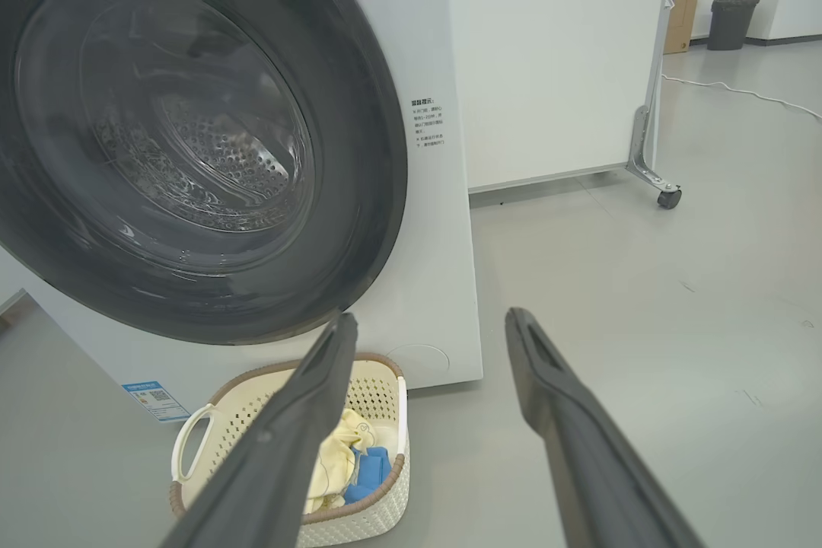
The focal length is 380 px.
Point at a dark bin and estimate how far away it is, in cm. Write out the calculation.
Location: (739, 20)
Edges: (711, 22), (748, 26)
Span in pixels = √((748 − 711)² + (26 − 22)²) = 37 px
Actual span ≈ 24.6 cm
Depth = focal length × actual span / span in pixels = 380 × 24.6 / 37 = 252.6 cm
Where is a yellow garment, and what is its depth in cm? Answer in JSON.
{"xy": [353, 434], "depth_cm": 51.7}
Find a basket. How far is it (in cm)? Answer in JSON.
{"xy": [346, 524], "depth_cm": 41.2}
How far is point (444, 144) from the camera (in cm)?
39.1
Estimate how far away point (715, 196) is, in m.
1.035
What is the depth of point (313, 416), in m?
0.080
